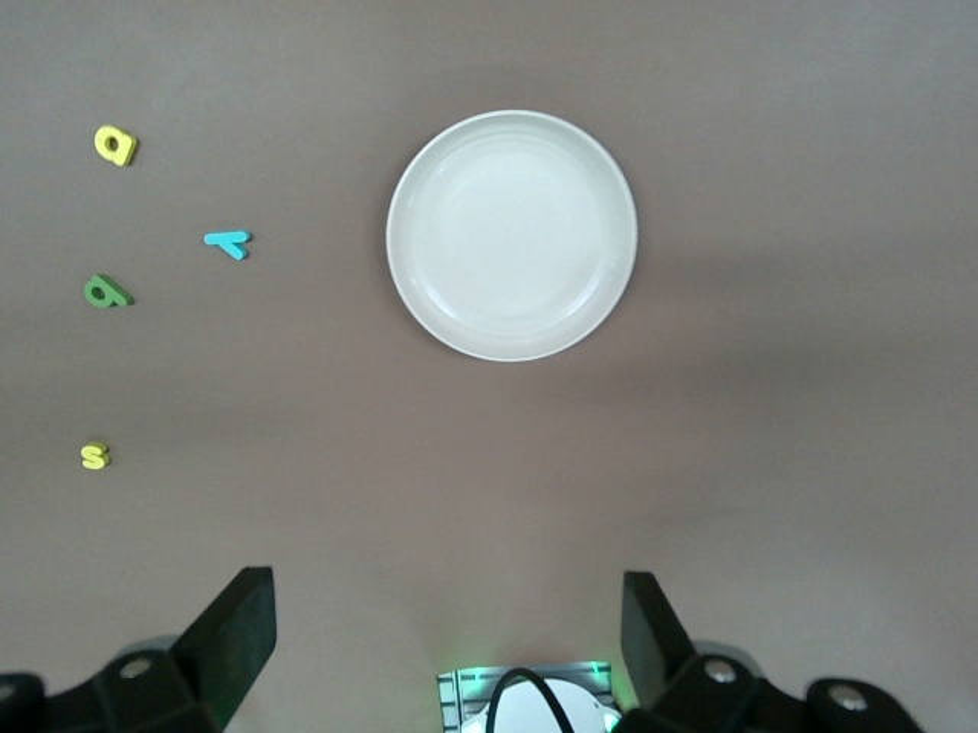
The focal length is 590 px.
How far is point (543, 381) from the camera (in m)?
0.54
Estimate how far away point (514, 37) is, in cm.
43.9
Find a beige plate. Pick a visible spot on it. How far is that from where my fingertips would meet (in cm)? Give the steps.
Where the fingertips would meet: at (453, 584), depth ≈ 16.4 cm
Beige plate: at (511, 234), depth ≈ 48.8 cm
Forward = object depth - fingertip depth = 48.8 - 16.4 = 32.4 cm
Right of the fingertips ≈ 2.6 cm
Down from the fingertips ≈ -17.1 cm
Distance = sqrt(forward^2 + right^2 + down^2) = sqrt(32.4^2 + 2.6^2 + (-17.1)^2) = 36.7 cm
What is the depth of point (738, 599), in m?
0.63
